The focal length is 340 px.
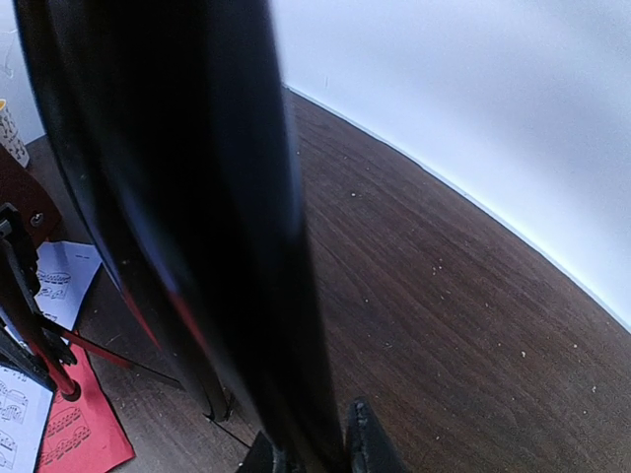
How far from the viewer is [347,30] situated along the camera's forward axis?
1.615 feet

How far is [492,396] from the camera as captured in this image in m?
0.263

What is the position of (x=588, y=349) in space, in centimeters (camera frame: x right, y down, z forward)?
(32.4, 13.9, 29.9)

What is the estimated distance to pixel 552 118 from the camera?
32.9 cm

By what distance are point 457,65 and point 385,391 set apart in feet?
1.348

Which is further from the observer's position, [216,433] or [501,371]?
[501,371]

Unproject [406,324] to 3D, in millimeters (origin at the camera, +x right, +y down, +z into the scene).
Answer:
(84, 88, 311)

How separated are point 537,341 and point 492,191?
227 mm

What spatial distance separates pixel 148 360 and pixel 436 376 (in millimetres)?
260

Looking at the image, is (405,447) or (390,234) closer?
(405,447)

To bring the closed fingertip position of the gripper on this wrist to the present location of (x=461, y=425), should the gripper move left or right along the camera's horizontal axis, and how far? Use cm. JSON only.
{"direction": "right", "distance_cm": 12.4}

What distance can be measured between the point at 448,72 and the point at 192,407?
0.496 meters

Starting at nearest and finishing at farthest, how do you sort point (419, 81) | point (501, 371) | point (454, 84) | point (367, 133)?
1. point (501, 371)
2. point (454, 84)
3. point (419, 81)
4. point (367, 133)

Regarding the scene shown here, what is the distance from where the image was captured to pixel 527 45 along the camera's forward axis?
308 millimetres

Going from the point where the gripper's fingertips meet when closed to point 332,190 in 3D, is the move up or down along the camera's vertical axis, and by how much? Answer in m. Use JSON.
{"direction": "up", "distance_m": 0.111}

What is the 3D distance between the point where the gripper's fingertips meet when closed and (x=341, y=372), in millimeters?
193

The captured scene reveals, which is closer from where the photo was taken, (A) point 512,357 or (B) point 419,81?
(A) point 512,357

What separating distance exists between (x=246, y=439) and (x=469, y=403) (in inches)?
7.78

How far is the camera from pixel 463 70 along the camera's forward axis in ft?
1.278

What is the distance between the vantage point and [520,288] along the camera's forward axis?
0.352 m

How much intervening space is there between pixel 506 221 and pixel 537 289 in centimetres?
11.7

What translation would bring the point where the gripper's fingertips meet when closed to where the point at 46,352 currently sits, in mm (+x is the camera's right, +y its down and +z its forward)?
(-145, 7, 35)

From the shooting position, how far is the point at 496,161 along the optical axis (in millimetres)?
417

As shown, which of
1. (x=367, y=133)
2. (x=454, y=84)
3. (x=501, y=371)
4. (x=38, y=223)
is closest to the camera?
(x=501, y=371)

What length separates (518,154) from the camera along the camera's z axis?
38.8cm

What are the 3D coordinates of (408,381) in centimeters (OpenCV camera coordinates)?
(7.8, 13.1, 27.2)

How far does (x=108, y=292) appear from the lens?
0.294 meters
